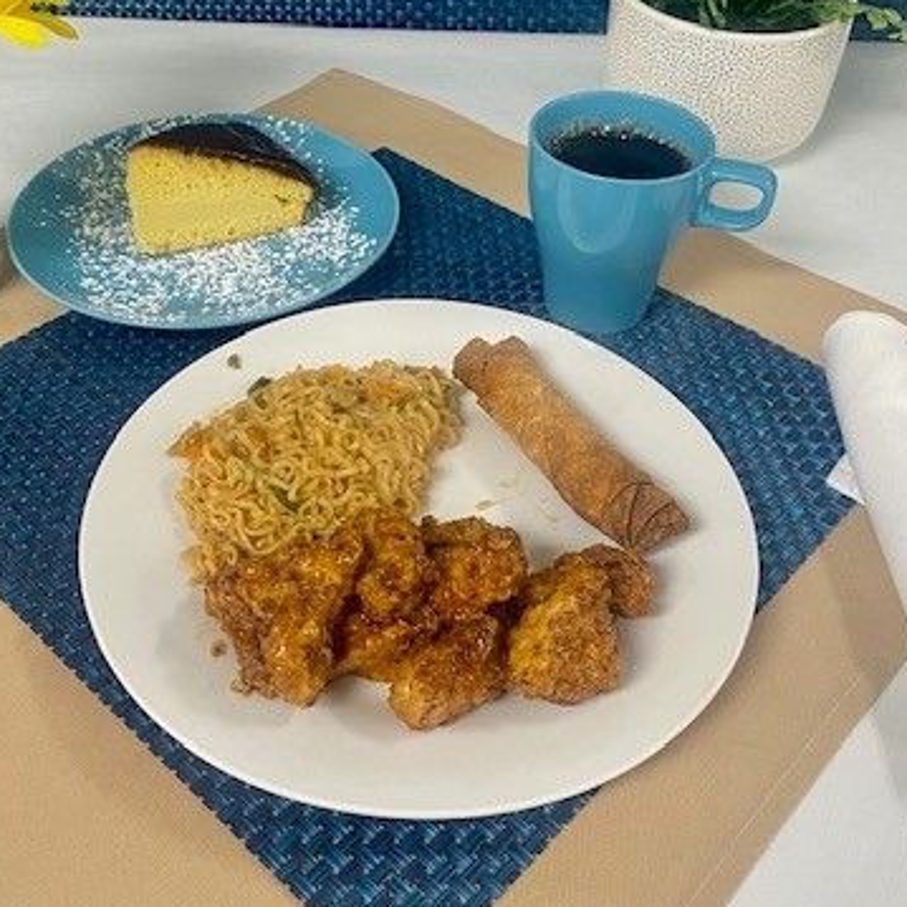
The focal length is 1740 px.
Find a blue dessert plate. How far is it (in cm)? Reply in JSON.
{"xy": [200, 279], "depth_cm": 86.1}
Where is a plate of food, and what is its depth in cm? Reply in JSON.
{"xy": [418, 559], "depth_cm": 68.7}
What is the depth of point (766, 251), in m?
0.91
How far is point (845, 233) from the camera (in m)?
0.93
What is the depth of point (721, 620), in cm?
68.0
